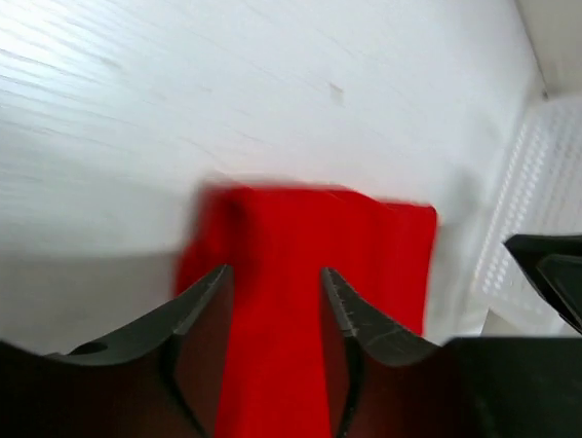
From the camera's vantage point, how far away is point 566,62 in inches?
19.63

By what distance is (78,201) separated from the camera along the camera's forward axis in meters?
0.134

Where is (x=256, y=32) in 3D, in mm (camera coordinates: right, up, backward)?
(-15, 78, -170)

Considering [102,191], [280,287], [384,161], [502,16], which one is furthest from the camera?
[502,16]

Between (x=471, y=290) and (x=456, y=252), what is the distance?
13.0 centimetres

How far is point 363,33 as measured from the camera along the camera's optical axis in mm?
225

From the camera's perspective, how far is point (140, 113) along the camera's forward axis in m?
0.142

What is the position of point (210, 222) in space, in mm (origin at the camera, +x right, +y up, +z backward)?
(-35, -2, -176)

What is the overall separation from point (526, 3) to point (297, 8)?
0.350 meters

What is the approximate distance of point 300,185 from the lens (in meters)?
0.219

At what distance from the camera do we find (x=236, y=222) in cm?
17.7

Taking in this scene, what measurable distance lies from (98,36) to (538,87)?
23.00 inches

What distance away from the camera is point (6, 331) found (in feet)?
0.417

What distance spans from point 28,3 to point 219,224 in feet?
0.325

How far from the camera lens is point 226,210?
0.576ft

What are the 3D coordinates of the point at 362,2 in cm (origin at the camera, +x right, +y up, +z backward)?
(3.8, 11.6, -21.8)

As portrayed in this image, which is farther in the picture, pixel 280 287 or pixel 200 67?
pixel 280 287

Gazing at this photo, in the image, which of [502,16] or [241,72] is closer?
[241,72]

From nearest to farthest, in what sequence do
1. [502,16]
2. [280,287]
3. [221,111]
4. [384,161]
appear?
[221,111] < [280,287] < [384,161] < [502,16]

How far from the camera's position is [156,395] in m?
0.069

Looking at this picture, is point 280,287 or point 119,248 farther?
point 280,287

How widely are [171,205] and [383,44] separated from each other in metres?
0.163

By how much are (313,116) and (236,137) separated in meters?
0.053
